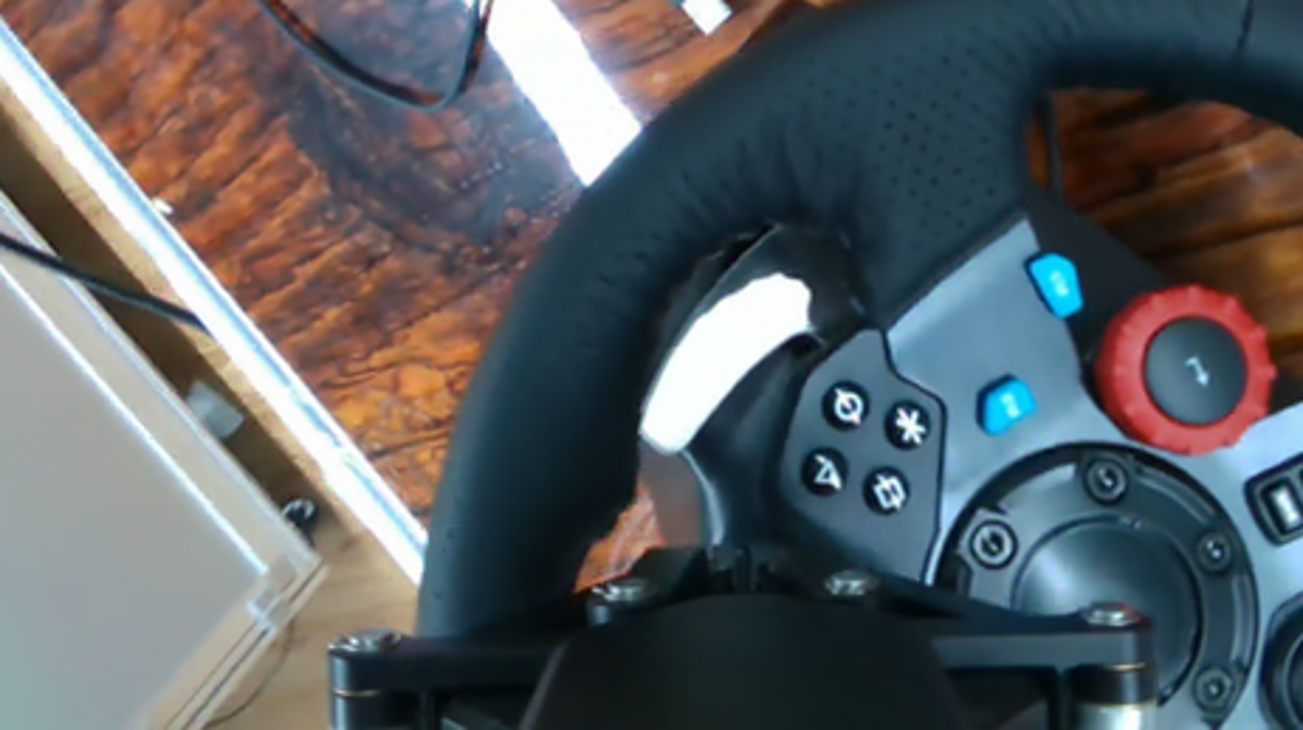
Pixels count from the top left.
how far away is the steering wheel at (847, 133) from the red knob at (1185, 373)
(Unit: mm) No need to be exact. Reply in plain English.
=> The distance separating the red knob at (1185, 373) and the steering wheel at (847, 133) is roughly 86 millimeters.
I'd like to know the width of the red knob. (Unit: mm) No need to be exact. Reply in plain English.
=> Width-wise, the red knob comes in at 35 millimeters.
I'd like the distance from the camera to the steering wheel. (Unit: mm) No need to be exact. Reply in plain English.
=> In this image, the depth of the steering wheel is roughly 253 millimeters.
